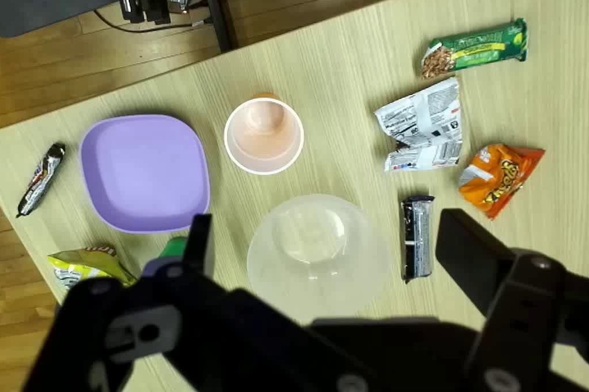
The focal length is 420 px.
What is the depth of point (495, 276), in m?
0.12
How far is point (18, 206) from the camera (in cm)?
63.7
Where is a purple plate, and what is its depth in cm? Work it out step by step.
Pixel: (143, 159)
Edges: (84, 180), (206, 168)
Apparent size = √((206 - 84)² + (180 - 168)²) = 123 px
Actual size ≈ 18.1 cm
Depth = focal length · actual size / apparent size = 420 · 18.1 / 123 = 61.8 cm
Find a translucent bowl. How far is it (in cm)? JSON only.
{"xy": [316, 256], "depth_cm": 68.3}
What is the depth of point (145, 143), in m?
0.62
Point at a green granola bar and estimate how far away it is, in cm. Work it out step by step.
Pixel: (464, 50)
Edges: (423, 57), (527, 38)
Apparent size = √((527 - 423)² + (57 - 38)²) = 106 px
Actual size ≈ 12.6 cm
Depth = focal length · actual size / apparent size = 420 · 12.6 / 106 = 49.9 cm
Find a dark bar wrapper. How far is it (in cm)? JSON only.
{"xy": [46, 167], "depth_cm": 61.1}
